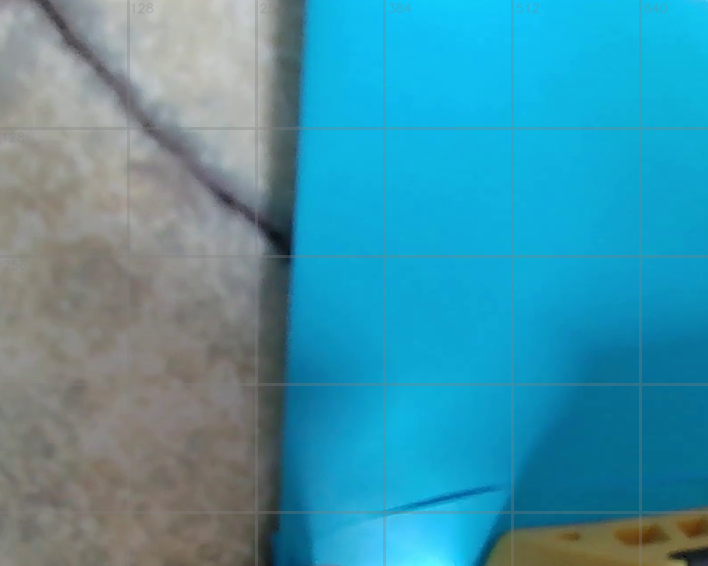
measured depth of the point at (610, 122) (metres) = 0.100
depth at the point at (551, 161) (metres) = 0.096
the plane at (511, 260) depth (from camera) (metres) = 0.096
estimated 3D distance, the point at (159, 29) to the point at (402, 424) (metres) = 0.067
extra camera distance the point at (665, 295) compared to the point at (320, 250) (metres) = 0.027
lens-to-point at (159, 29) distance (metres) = 0.060
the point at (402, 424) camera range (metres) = 0.092
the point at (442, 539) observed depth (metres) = 0.103
